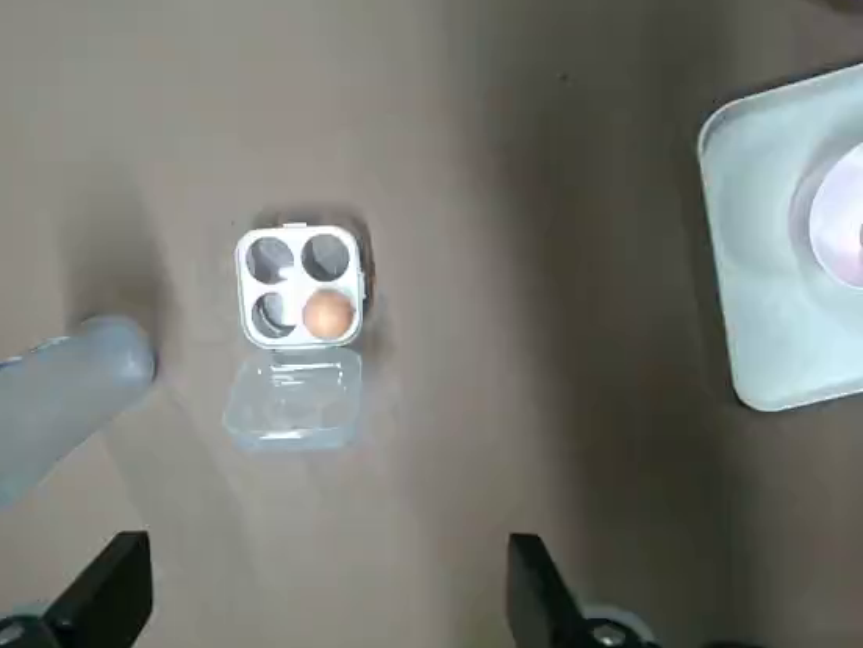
Measure how far the brown egg is from the gripper's fingertips.
=> That's about 352 millimeters.
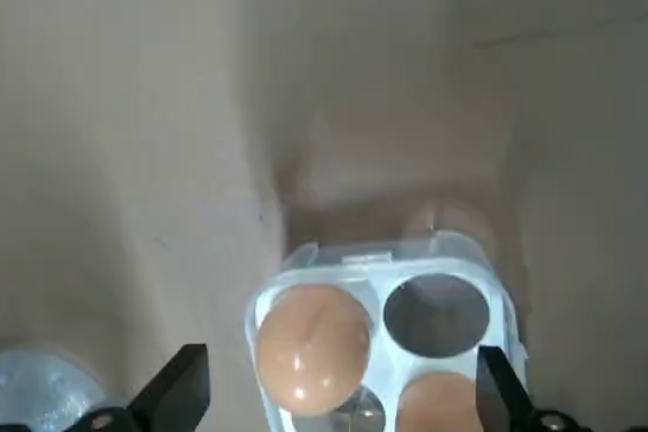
Measure how far the brown egg near (313, 336) is from the gripper's fingertips.
=> That's about 13 millimeters.
